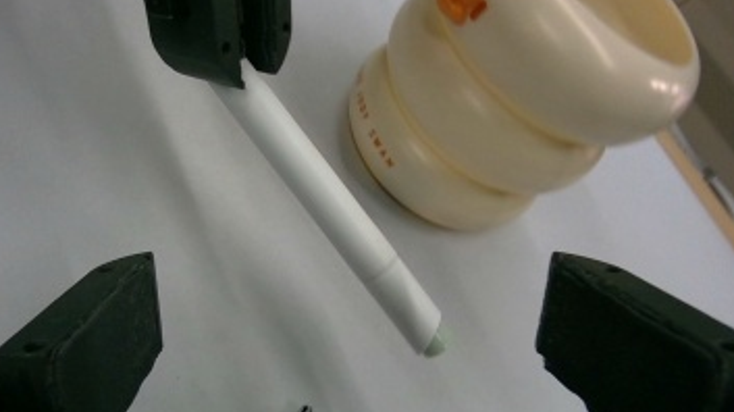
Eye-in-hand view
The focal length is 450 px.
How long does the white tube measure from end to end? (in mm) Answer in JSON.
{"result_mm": 88}
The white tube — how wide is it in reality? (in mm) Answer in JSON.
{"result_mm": 11}
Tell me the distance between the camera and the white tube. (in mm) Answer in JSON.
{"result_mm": 118}
